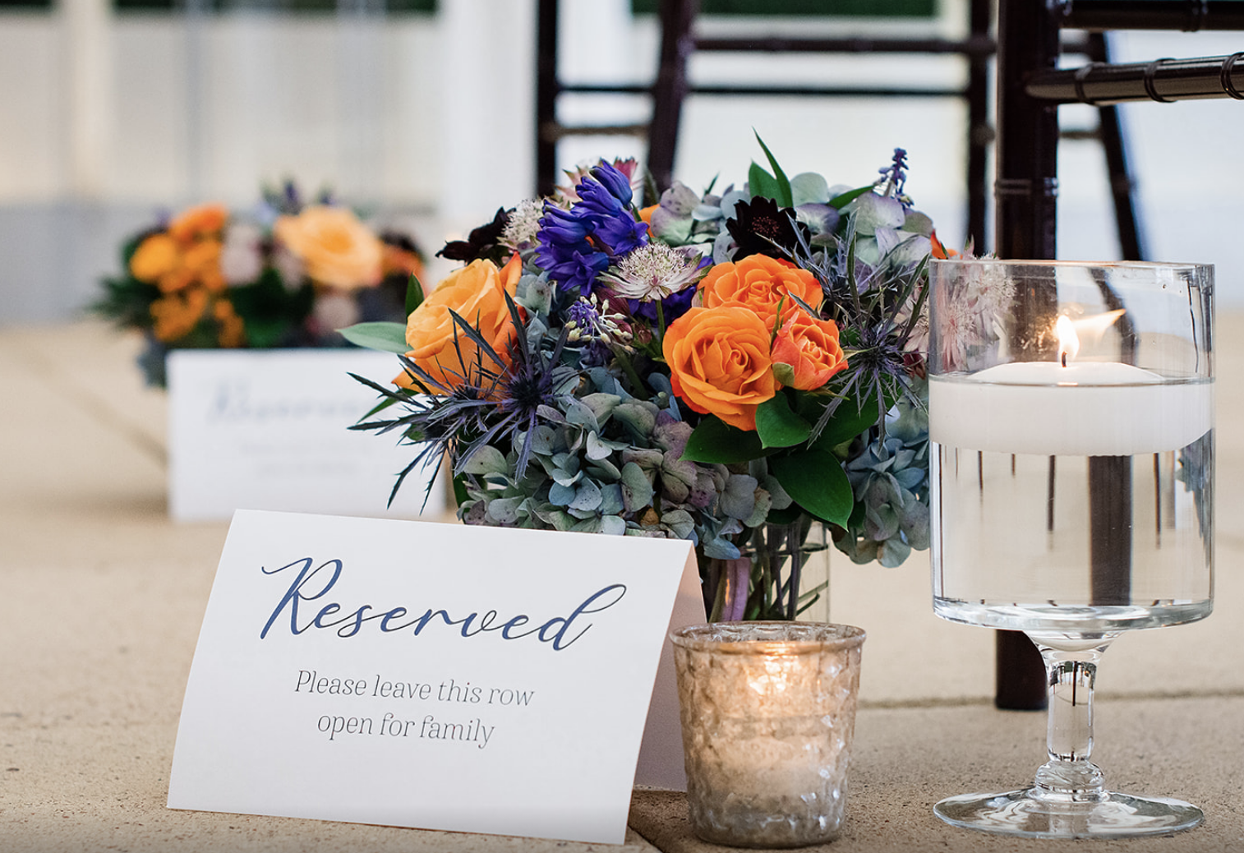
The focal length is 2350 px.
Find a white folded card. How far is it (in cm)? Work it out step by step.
Pixel: (433, 674)
Opposite edges: (186, 685), (672, 670)
Size in pixels = sqrt((672 - 186)^2 + (685 - 670)^2) = 486 px
Real size ≈ 18.9 cm
Depth = focal length * real size / size in pixels = 2350 * 18.9 / 486 = 91.4 cm
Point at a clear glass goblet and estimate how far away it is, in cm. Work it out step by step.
Pixel: (1069, 494)
Opposite edges: (1069, 265), (1074, 837)
Size in pixels = sqrt((1074 - 1069)^2 + (837 - 265)^2) = 572 px
Real size ≈ 21.3 cm
Depth = focal length * real size / size in pixels = 2350 * 21.3 / 572 = 87.5 cm
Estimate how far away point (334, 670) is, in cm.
92.4
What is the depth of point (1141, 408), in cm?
86.0
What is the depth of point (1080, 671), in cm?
90.3
